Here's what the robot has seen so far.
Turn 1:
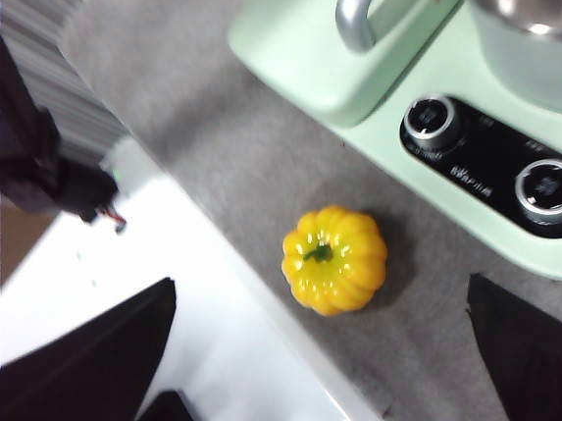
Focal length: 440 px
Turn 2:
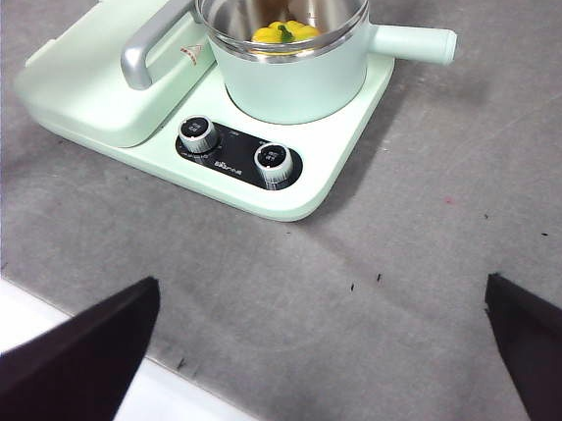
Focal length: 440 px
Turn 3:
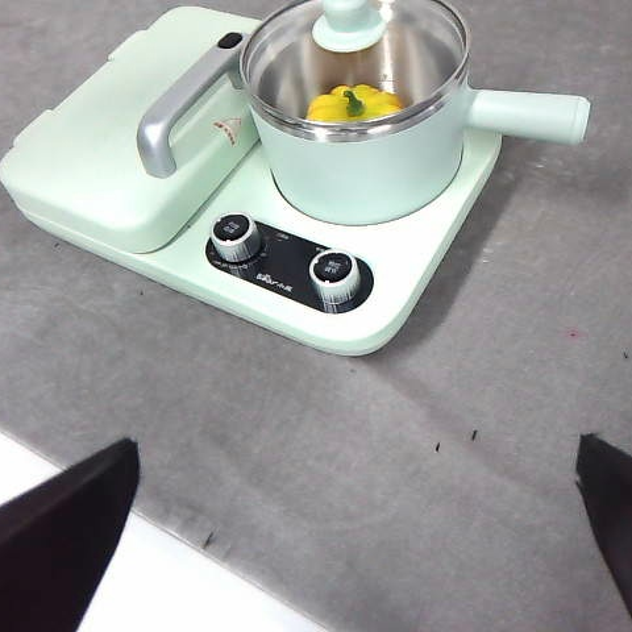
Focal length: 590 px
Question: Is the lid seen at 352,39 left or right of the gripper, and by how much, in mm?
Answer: Left by 3 mm

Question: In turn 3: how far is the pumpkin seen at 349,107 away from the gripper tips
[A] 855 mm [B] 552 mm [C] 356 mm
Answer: C

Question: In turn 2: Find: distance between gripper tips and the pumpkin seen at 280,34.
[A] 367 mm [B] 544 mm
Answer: A

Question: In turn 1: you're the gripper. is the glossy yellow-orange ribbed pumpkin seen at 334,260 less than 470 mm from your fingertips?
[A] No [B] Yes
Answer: B

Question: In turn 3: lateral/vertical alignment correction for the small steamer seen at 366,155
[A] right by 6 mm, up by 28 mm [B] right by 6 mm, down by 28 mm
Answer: A

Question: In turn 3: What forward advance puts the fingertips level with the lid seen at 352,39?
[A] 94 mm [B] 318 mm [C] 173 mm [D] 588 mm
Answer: B

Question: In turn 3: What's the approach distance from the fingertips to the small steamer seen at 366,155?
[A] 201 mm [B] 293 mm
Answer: B

